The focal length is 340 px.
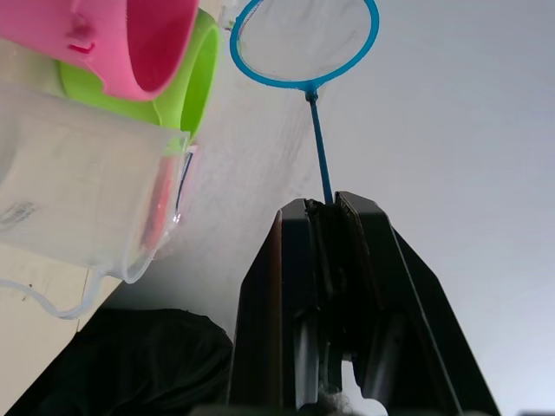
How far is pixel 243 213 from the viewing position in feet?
2.87

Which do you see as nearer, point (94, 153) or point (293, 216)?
point (293, 216)

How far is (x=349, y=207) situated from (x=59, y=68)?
25.8cm

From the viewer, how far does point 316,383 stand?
0.06 m

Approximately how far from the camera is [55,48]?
0.15m

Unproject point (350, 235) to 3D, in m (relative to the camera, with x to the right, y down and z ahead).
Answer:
(0.015, 0.006, 0.070)

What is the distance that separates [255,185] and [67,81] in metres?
0.60

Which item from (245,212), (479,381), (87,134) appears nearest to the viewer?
(479,381)

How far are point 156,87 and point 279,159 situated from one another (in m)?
0.59

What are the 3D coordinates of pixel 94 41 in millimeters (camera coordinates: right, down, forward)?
(-81, -72, 148)

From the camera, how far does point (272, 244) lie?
69mm

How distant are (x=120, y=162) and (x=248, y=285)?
0.15 metres

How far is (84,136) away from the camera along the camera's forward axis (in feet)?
0.60

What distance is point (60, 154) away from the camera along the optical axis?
0.18m

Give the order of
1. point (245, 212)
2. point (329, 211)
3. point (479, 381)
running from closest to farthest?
point (479, 381)
point (329, 211)
point (245, 212)

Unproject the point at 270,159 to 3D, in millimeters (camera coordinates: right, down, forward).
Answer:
(-18, -106, 792)

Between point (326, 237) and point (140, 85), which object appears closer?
point (326, 237)

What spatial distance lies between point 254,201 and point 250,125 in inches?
7.66

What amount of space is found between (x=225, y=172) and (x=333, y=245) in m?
0.77

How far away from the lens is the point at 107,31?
0.477ft

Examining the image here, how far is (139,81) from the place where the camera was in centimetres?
19.6

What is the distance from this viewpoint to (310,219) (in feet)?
0.25

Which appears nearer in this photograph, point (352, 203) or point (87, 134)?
point (352, 203)
